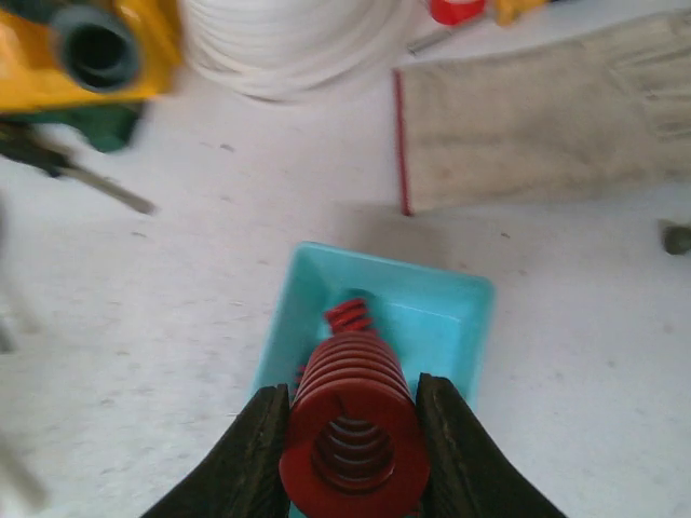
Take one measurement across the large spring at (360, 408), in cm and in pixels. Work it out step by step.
Physical span ≈ 2.4 cm
Edges: (293, 408), (414, 408)
Span in the image = 414 − 293 = 121 px
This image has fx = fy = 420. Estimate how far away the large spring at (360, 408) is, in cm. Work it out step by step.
Distance = focal length × physical span ÷ span in the image = 420 × 2.4 ÷ 121 = 8.3 cm
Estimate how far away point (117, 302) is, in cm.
31.6
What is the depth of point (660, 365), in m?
0.245
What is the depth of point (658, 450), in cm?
23.2
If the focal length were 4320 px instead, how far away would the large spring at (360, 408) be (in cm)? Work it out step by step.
Distance = focal length × physical span ÷ span in the image = 4320 × 2.4 ÷ 121 = 85.7 cm
